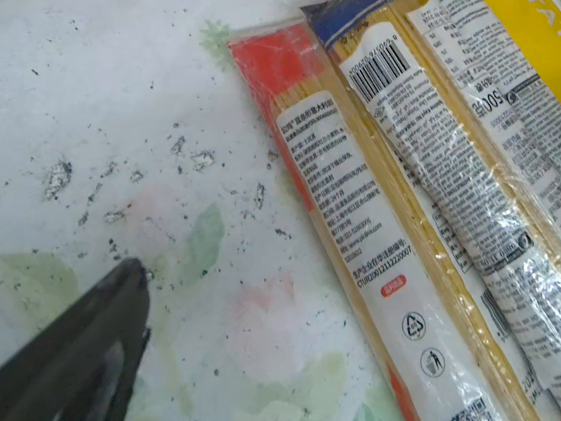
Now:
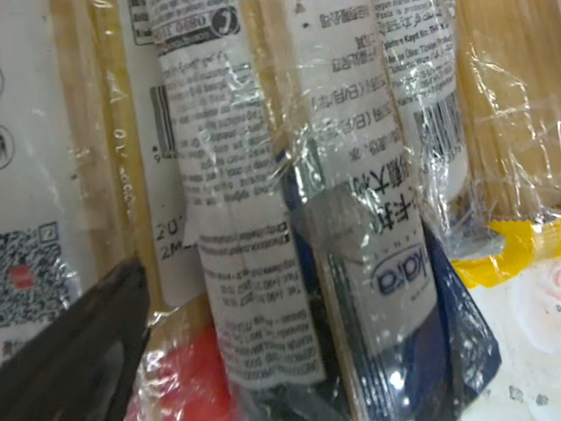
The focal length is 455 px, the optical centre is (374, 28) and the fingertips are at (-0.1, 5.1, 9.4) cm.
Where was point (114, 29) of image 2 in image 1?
[451, 268]
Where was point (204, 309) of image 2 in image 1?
out of view
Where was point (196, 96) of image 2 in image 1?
[525, 289]
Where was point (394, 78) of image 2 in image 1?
out of view
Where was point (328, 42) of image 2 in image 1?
out of view
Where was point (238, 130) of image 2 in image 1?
[557, 300]
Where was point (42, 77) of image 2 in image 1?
[440, 311]
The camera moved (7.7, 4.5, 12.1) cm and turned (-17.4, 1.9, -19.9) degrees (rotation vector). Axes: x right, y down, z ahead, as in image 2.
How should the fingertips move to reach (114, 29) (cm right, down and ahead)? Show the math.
In image 1: (451, 268)
Lens distortion: small
With the camera's turn undone = (451, 268) rotated by (17.4, -1.9, 19.9) degrees = (374, 121)
Disparity in x = 374 - 114 = 260 px
Pixels from centre = 374 - 374 = 0 px
Depth = (focal length * move right - pixels from centre * move ahead) / disparity = (455 * 7.7 - 0 * 12.1) / 260 = (3503.5 - 0) / 260 = 3503.5 / 260 = 13.5 cm
Right of the camera = (x - centre x) * depth / focal length = (114 - 374) * 13.5 / 455 = -7.7 cm
Down from the camera = (y - centre y) * depth / focal length = (29 - 28) * 13.5 / 455 = 0.0 cm
From the fingertips = (right, down, depth) - fingertips = (-7.7, 0.0, 13.5) - (-0.1, 5.1, 9.4) = (-7.6, -5.1, 4.1) cm
Between the fingers? no
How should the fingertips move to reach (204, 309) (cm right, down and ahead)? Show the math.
In image 1: out of view, so can't triangulate
Estimated depth: about 12.8 cm
Right of the camera: about -4.8 cm
Down from the camera: about 7.4 cm
From the fingertips = (right, down, depth) - fingertips = (-4.8, 7.4, 12.8) - (-0.1, 5.1, 9.4) = (-4.7, 2.3, 3.4) cm
Between the fingers? no
